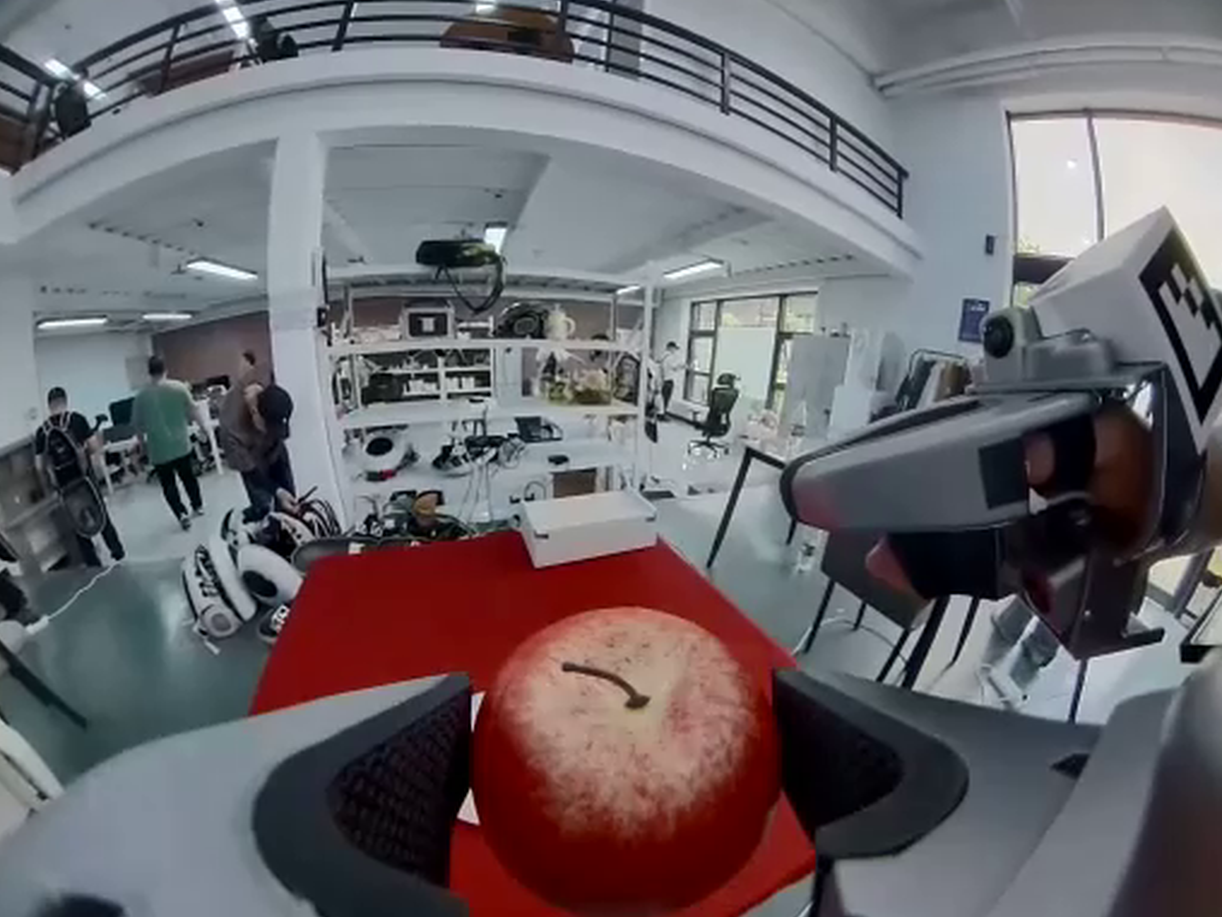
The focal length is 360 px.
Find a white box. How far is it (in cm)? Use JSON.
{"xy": [588, 525], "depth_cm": 64.7}
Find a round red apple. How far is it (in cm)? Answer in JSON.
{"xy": [604, 788], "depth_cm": 6.9}
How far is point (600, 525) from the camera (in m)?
0.657
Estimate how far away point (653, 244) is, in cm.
416.8
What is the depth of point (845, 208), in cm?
240.9
